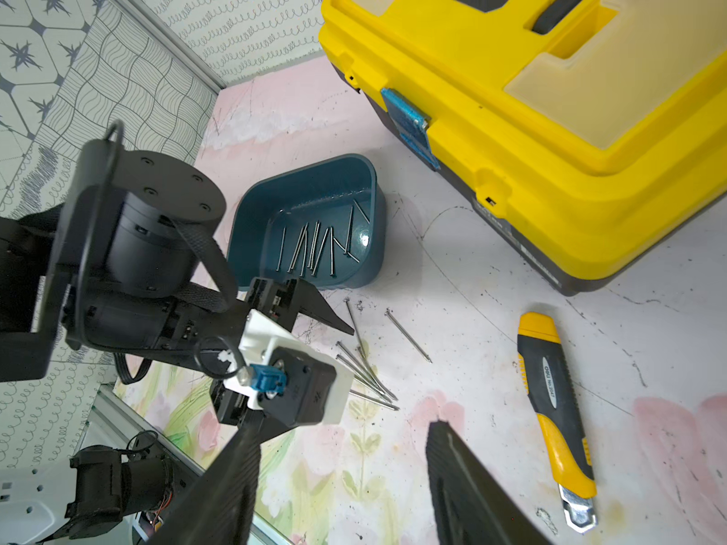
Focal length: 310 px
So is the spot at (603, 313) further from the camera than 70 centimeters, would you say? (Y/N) N.
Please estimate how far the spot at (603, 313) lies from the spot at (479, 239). ~12.6 centimeters.
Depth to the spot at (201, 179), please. ~19.0 centimeters.
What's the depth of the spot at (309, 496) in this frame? ~36.1 centimeters.
